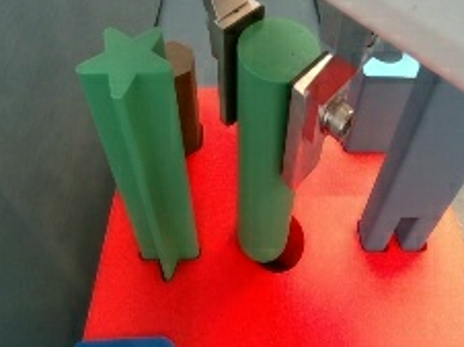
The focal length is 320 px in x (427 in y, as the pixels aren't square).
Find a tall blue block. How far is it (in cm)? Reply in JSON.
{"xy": [428, 163], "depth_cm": 15.5}
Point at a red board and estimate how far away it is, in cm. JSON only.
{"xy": [216, 327], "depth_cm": 17.8}
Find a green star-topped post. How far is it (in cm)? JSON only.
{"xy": [138, 142], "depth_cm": 12.8}
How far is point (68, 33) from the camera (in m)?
0.282
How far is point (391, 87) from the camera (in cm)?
20.6
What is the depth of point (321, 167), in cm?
23.3
